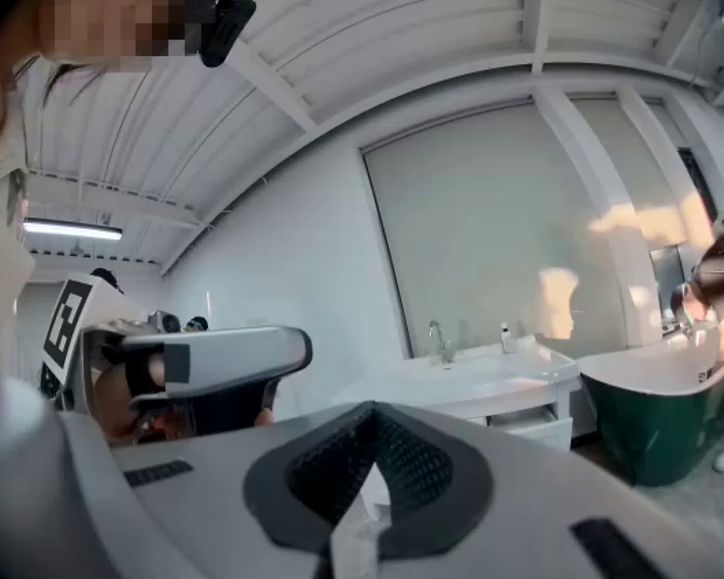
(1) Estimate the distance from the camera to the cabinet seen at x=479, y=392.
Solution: approximately 0.57m
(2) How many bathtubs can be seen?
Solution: There is one bathtub.
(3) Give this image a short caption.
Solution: Gripper view of a white bathroom setup
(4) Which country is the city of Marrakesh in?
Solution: Marrakesh is in Morocco.
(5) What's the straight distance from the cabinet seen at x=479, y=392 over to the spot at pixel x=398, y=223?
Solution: approximately 1.16m
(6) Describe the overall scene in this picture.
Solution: A gripper with dark textured pads fills the lower part of a wide-angle view of a bright white room set up like a bathroom. Beyond it are a white sink counter with a faucet and a green and white bathtub, with patches of warm light on the wall. Part of a person with a blurred face is at the upper left, and another person is partly visible at the right edge.
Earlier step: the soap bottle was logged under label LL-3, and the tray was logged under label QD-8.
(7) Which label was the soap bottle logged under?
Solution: Label LL-3
